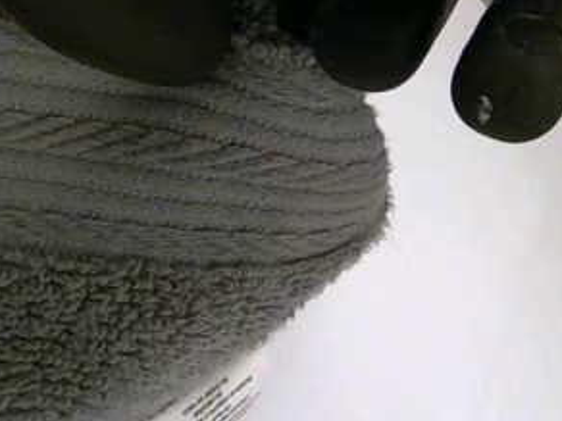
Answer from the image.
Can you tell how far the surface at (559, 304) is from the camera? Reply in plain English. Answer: Around 0.398 m.
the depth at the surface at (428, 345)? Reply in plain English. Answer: Depth: 0.285 m.
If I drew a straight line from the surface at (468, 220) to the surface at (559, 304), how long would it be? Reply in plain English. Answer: Roughly 0.076 m in a straight line.
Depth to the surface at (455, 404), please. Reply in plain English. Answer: That's 0.278 m.
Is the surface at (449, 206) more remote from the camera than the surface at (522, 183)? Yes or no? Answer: no
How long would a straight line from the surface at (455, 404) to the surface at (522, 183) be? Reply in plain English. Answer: Best guess: 0.212 m.
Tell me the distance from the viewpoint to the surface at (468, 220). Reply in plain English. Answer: It's 0.368 m away.
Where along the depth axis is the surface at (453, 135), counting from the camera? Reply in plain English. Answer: Depth: 0.411 m.
